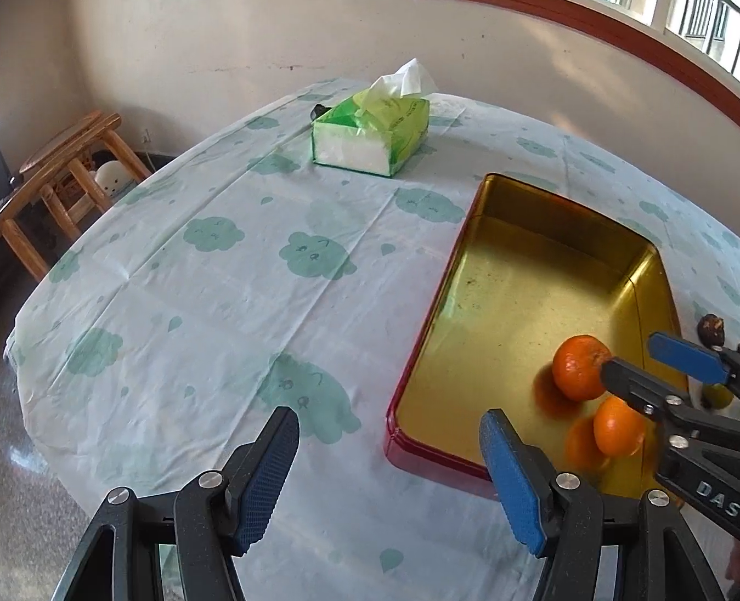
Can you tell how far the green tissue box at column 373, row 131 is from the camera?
306 mm
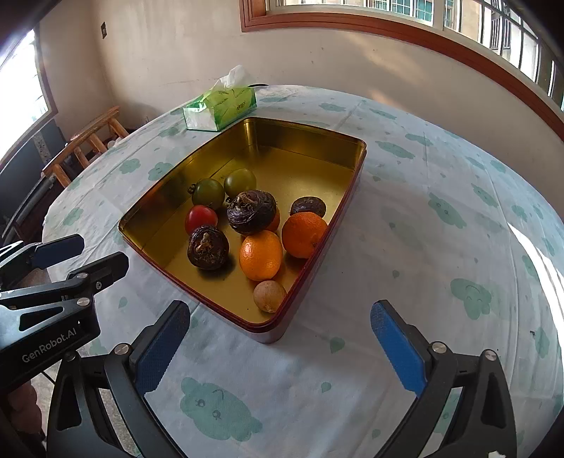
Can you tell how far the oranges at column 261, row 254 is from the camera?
163 mm
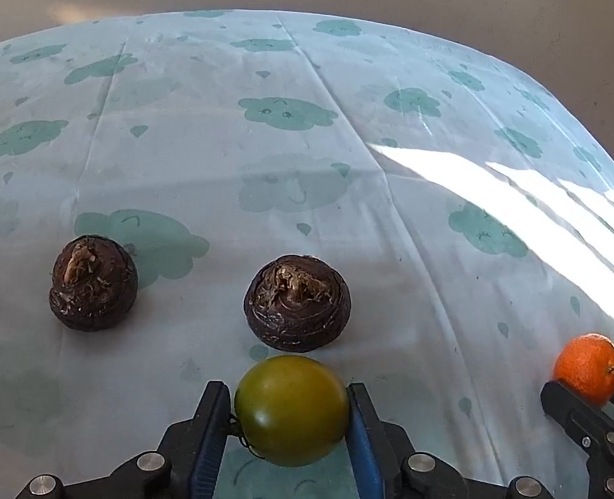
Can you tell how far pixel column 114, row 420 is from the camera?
108 mm
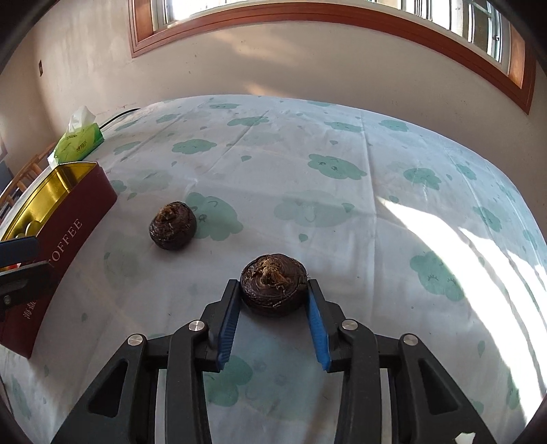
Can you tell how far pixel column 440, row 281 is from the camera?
123 mm
